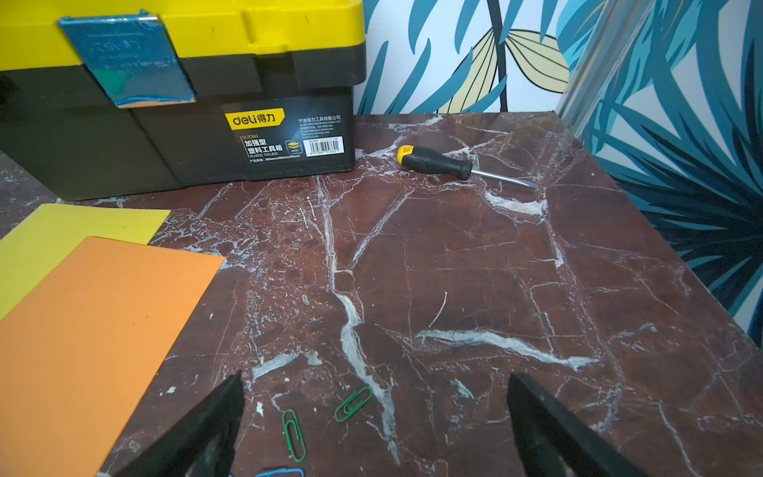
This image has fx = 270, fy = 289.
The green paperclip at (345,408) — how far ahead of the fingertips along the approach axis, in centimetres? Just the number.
4.9
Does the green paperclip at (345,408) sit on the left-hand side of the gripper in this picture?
Yes.
